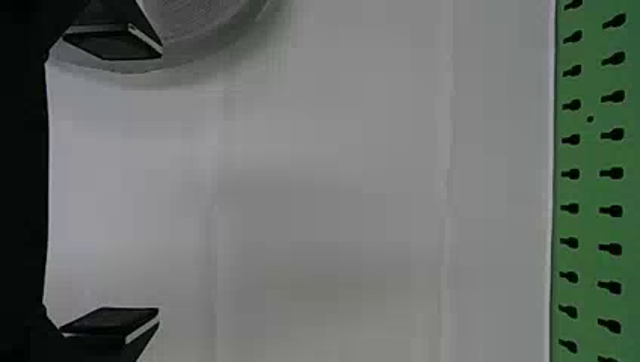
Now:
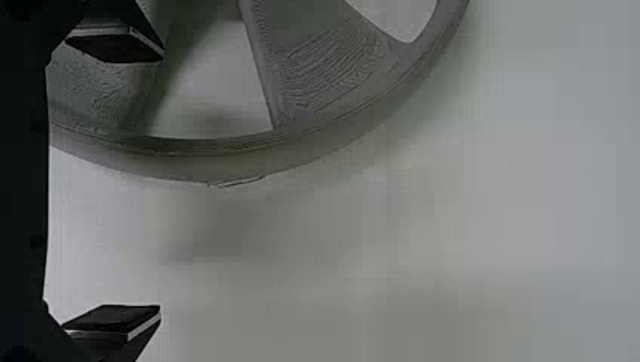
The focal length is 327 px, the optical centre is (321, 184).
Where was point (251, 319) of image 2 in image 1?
[141, 158]
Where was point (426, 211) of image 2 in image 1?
[251, 105]
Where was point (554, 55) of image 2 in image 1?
[339, 20]
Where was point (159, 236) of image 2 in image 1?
[77, 105]
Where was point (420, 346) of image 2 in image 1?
[243, 178]
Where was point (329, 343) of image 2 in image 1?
[189, 173]
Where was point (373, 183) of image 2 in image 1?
[220, 86]
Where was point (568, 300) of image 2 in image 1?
[327, 160]
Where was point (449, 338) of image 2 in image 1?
[259, 175]
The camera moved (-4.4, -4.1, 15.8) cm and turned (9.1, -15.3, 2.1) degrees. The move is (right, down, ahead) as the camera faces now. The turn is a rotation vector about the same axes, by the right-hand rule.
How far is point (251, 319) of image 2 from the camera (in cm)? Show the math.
Match in image 1: (141, 158)
Lens distortion: small
Corrected for the turn = (141, 158) rotated by (-9.1, 15.3, -2.1) degrees = (242, 215)
Shift in y = 215 - 319 = -104 px
Pixels from centre = 215 - 184 = 31 px
Depth = (focal length * move down - pixels from centre * move ahead) / shift = (327 * (-4.1) - 31 * 15.8) / (-104) = (-1340.7 - 489.8) / (-104) = -1830.5 / (-104) = 17.6 cm
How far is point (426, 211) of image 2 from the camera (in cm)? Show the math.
Match in image 1: (251, 105)
Lens distortion: small
Corrected for the turn = (251, 105) rotated by (-9.1, 15.3, -2.1) degrees = (338, 161)
Shift in x = 338 - 426 = -88 px
Pixels from centre = 338 - 321 = 17 px
Depth = (focal length * move right - pixels from centre * move ahead) / shift = (327 * (-4.4) - 17 * 15.8) / (-88) = (-1438.8 - 268.6) / (-88) = -1707.4 / (-88) = 19.4 cm
